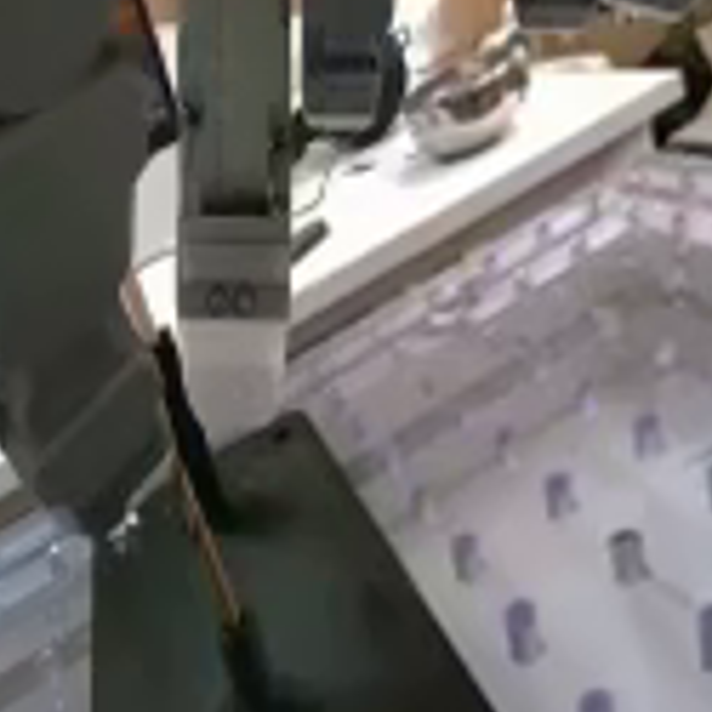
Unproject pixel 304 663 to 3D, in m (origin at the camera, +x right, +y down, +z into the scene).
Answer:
(-0.010, 0.045, 0.155)

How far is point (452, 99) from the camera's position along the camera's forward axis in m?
0.695

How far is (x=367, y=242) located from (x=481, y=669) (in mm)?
486

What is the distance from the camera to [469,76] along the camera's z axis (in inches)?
28.44

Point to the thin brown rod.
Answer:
[213,549]

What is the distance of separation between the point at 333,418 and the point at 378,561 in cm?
8.6

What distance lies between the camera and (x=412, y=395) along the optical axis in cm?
24.7

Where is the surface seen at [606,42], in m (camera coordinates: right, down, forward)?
(0.913, -0.862, 2.827)

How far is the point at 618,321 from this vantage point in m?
0.235

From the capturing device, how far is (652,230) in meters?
0.278

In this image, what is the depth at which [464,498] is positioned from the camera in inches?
7.68

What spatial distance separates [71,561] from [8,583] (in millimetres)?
23

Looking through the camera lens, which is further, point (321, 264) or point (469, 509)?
point (321, 264)

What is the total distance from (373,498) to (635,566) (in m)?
0.075

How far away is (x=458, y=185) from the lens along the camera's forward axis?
647 millimetres

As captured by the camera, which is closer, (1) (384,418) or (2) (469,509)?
(2) (469,509)

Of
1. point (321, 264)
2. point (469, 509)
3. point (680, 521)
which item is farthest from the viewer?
point (321, 264)

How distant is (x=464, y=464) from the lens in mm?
208
